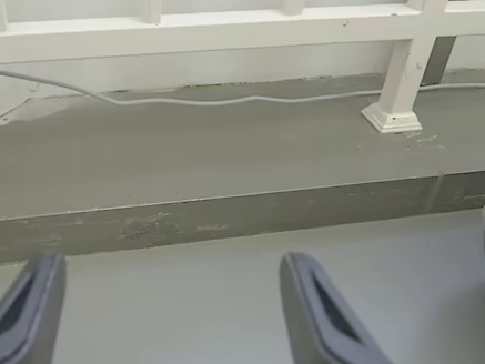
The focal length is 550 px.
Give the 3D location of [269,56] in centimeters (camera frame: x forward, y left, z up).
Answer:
(102.4, -4.4, 22.2)

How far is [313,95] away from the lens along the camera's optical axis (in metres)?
1.000

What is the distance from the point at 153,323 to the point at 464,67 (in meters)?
0.840

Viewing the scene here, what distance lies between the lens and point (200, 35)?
73.3 cm

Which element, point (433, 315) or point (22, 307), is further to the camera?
point (433, 315)

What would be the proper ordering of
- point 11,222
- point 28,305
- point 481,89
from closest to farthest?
point 28,305, point 11,222, point 481,89

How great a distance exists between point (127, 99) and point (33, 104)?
16.2 centimetres

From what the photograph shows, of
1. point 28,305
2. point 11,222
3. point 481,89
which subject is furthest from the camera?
point 481,89

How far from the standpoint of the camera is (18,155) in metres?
0.774

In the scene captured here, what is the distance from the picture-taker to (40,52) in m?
0.677

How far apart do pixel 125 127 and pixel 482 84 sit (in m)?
0.680

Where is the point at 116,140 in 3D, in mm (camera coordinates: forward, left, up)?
(829, 194, 65)

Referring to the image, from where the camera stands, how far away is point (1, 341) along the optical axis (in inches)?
2.99

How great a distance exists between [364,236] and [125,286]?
0.353m

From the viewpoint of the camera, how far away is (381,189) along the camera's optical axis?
0.810 metres

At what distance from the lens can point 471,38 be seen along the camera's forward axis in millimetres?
1125

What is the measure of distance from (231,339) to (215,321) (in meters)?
0.032

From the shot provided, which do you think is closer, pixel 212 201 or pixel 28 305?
pixel 28 305

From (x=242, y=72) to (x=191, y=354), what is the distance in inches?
22.89

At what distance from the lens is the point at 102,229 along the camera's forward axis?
69.8cm

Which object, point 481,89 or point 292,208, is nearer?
point 292,208

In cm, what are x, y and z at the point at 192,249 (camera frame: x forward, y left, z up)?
(74.5, 6.8, -9.3)

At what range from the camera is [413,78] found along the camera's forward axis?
0.895 meters
